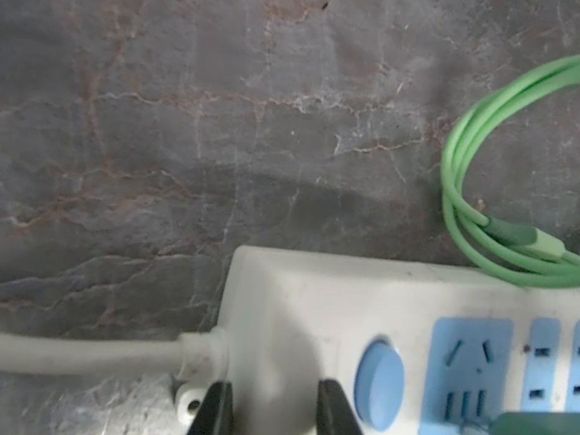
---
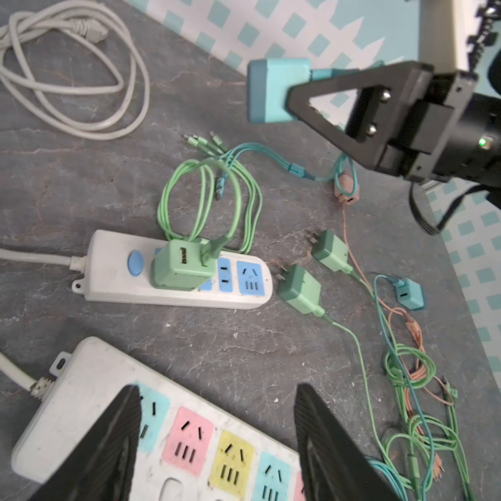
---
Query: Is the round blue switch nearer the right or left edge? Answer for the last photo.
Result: left
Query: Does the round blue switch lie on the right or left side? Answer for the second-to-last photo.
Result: right
